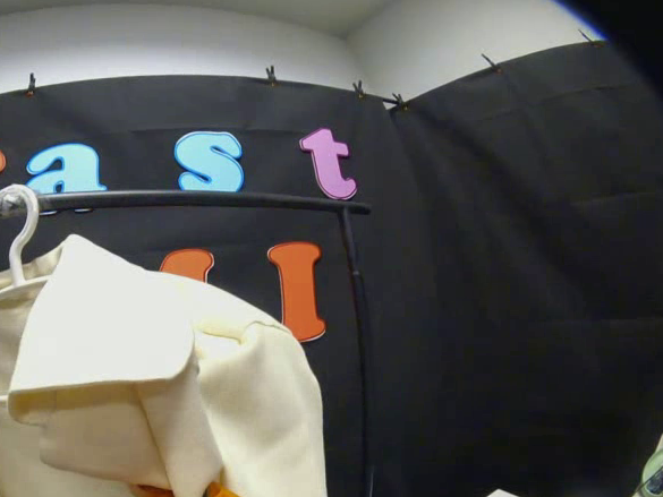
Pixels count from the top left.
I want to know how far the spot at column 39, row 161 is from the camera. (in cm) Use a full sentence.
The z-distance from the camera to the spot at column 39, row 161 is 73.6 centimeters.
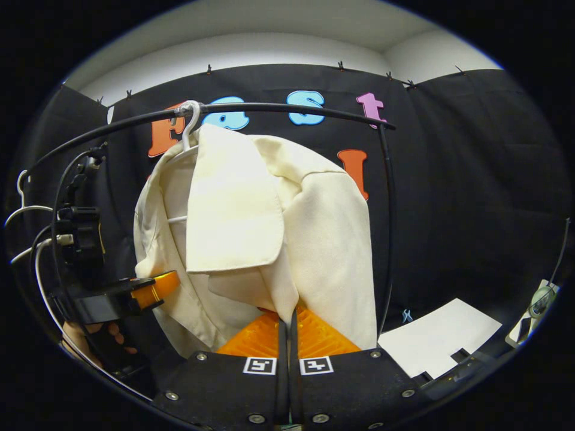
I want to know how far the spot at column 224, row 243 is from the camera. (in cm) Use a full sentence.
The z-distance from the camera to the spot at column 224, row 243 is 10.9 centimeters.
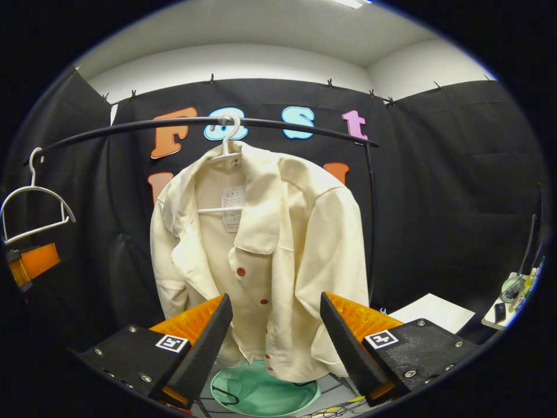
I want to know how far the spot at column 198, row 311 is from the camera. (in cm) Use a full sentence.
The z-distance from the camera to the spot at column 198, row 311 is 9.7 centimeters.
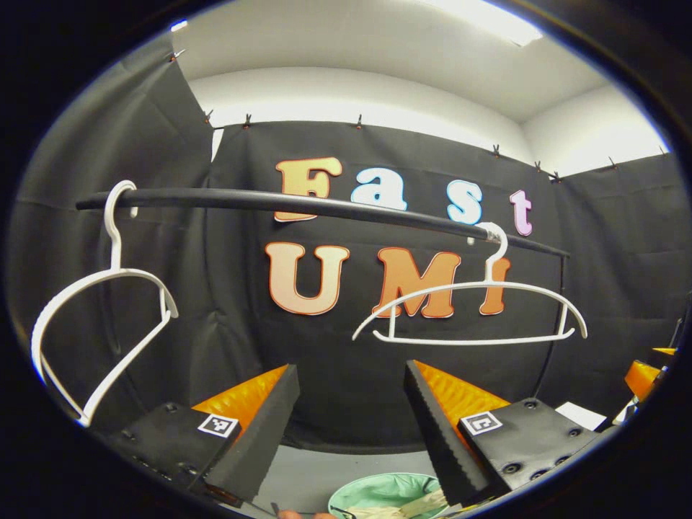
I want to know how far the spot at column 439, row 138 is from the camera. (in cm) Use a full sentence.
The z-distance from the camera to the spot at column 439, row 138 is 103.8 centimeters.
